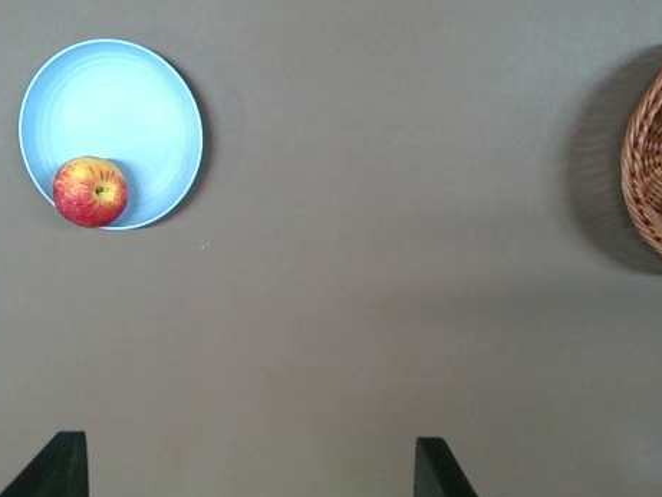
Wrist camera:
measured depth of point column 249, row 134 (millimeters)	606
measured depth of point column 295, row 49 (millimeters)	592
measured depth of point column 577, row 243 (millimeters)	645
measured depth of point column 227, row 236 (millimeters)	625
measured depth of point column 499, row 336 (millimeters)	661
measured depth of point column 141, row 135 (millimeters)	594
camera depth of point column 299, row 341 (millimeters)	651
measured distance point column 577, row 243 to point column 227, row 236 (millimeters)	394
